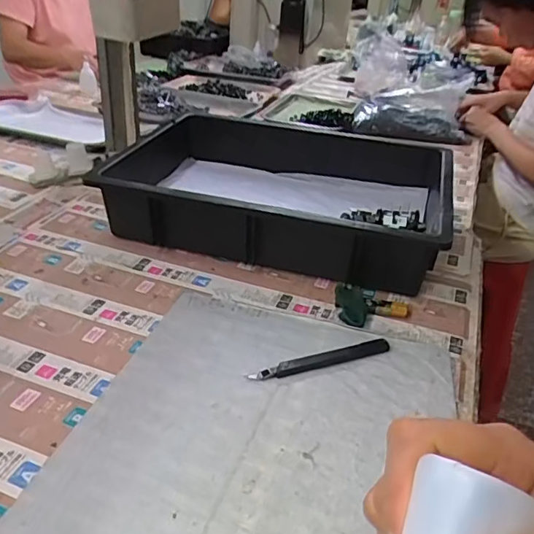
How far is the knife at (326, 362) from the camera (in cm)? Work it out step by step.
Edge pixels: (247, 378), (388, 343)
Real size parallel to the image plane ≈ 14.4 cm
Apparent size = √((388 - 247)² + (378 - 343)²) = 145 px
Focal length ≈ 510 px
Depth = focal length × real size / apparent size = 510 × 14.4 / 145 = 50.6 cm
